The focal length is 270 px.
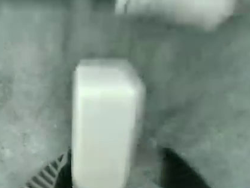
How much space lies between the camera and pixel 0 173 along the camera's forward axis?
0.118m

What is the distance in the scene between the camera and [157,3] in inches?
4.26

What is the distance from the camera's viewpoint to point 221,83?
0.402ft

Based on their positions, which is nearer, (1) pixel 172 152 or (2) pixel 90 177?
(2) pixel 90 177

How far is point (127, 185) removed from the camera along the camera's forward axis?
0.130m

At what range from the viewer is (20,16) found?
0.101 metres

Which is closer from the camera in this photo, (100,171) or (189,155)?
(100,171)

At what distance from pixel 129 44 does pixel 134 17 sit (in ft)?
0.033

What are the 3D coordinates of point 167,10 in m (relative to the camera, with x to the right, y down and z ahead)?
(0.016, -0.032, 0.110)

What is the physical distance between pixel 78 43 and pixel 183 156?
7.2 centimetres

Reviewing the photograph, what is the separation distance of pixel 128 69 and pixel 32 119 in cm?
4.6

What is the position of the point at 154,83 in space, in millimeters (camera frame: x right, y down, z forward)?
(12, -4, 117)

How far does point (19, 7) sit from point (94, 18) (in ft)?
0.092

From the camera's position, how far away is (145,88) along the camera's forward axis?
0.385 ft

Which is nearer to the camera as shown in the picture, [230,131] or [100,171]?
[100,171]

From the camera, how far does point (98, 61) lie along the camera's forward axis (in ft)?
0.363

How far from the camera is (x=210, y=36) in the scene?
0.116 m
